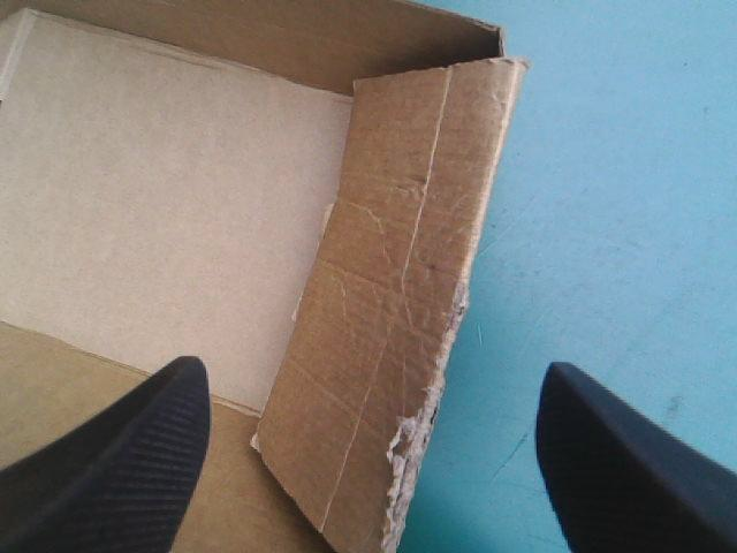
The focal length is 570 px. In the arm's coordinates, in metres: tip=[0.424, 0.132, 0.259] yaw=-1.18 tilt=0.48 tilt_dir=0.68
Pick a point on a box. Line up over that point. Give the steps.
Box: at (247, 187)
Going straight down, the gripper lands at: (416, 344)
Offset right in the image ≈ -0.092 m
Offset up in the image ≈ 0.082 m
Image right, in the arm's axes = (cos(yaw), sin(yaw)) = (cos(-1.18), sin(-1.18)) = (0.381, -0.925)
Image up, in the arm's axes = (-sin(yaw), cos(yaw)) = (0.925, 0.381)
Move = offset right · image right + offset up · image up = -0.092 · (0.381, -0.925) + 0.082 · (0.925, 0.381) = (0.041, 0.116) m
Goal = tip + move = (0.424, 0.132) + (0.041, 0.116) = (0.465, 0.248) m
Length of the move = √(0.041² + 0.116²) = 0.123 m
Lined up before moving (within 0.02 m)? 0.123 ≥ 0.02, so no
